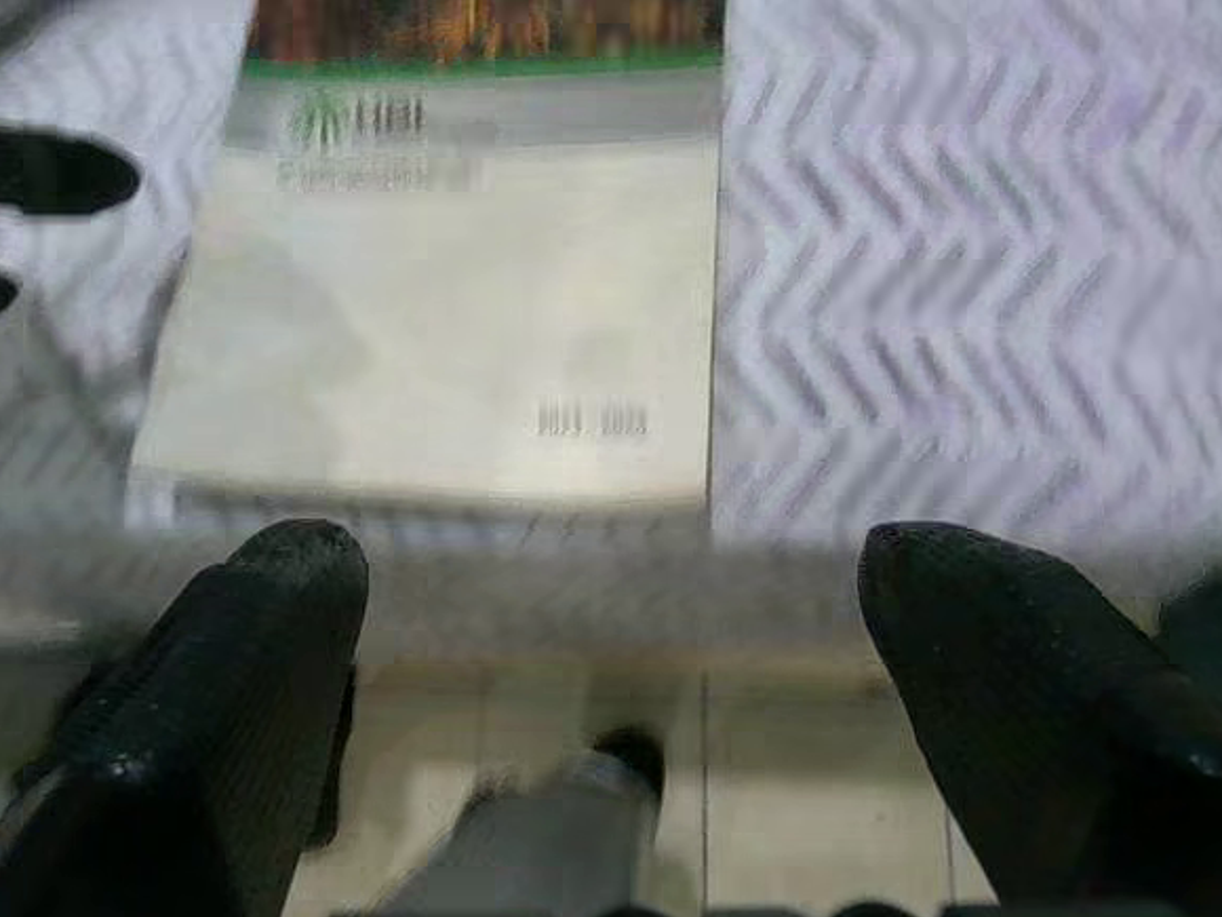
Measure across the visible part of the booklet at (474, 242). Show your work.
Real size ≈ 18.9 cm
Edge pixels: (197, 232), (713, 252)
Size in pixels = √((713 - 197)² + (252 - 232)²) = 516 px
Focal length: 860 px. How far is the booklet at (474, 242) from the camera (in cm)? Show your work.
Depth = focal length · real size / size in pixels = 860 · 18.9 / 516 = 31.5 cm
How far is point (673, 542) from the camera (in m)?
0.274
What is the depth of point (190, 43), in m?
0.341
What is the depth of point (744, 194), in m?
0.288
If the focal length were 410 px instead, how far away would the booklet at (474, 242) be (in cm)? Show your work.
Depth = focal length · real size / size in pixels = 410 · 18.9 / 516 = 15.0 cm
